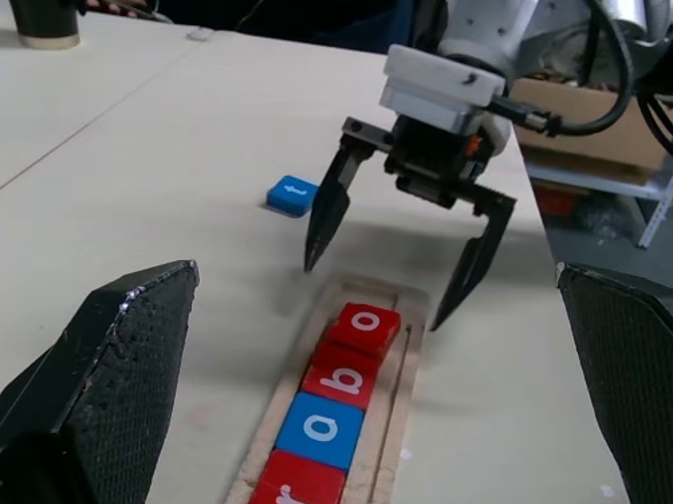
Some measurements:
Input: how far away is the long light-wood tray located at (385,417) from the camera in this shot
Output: 24.4cm.
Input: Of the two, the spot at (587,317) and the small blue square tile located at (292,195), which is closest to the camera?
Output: The spot at (587,317).
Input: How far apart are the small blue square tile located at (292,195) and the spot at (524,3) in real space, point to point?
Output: 19.6cm.
